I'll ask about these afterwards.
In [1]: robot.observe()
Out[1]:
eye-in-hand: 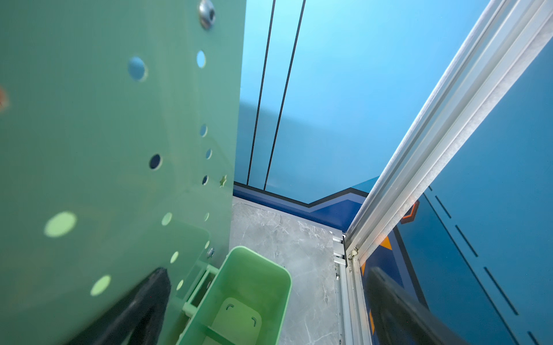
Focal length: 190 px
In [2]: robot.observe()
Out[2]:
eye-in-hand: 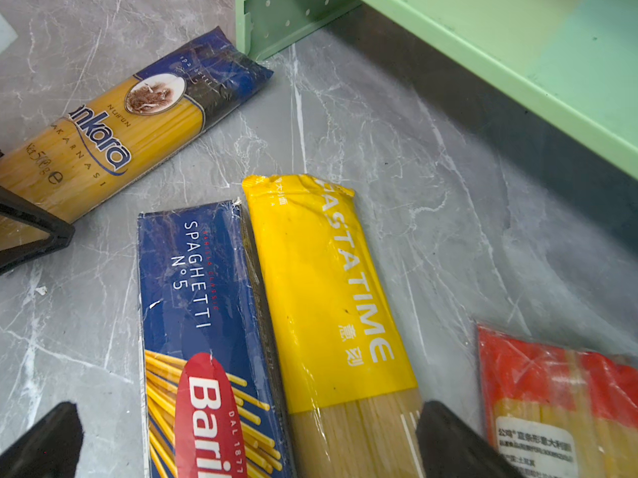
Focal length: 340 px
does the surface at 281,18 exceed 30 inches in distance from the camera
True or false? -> false
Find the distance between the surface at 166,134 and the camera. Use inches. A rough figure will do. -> approx. 10 inches
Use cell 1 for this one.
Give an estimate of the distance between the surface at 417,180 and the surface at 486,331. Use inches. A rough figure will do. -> approx. 6 inches
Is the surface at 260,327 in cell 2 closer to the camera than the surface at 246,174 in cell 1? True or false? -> true
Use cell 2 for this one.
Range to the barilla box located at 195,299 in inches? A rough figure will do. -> approx. 8 inches
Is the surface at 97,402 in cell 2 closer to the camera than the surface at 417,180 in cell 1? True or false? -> true
